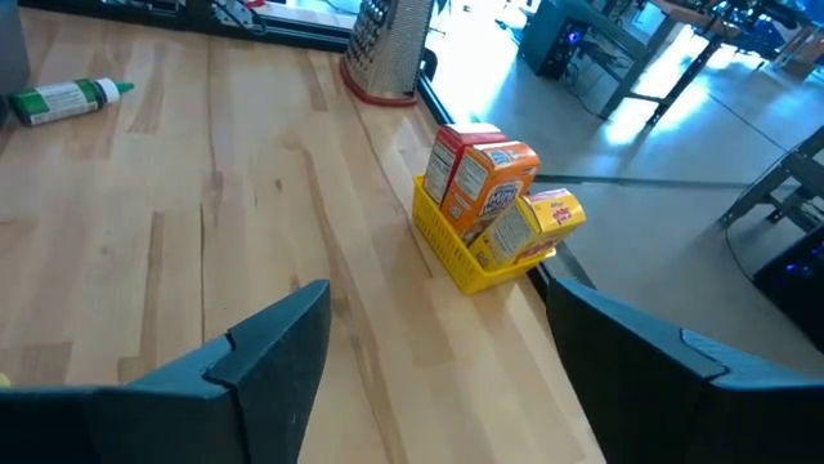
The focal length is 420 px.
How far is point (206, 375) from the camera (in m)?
0.060
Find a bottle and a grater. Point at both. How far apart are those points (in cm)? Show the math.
Bottle: at (46, 103), depth ≈ 44.1 cm
Grater: at (384, 50), depth ≈ 63.8 cm
Difference across the image ≈ 37.4 cm
Depth difference = 63.8 − 44.1 = 19.7 cm
Straight-line distance = √(difference across the image² + depth difference²) = √(37.4² + 19.7²) = 42.3 cm
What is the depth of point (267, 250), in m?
0.425
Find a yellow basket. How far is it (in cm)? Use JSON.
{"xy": [473, 279], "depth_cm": 43.8}
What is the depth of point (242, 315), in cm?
36.9
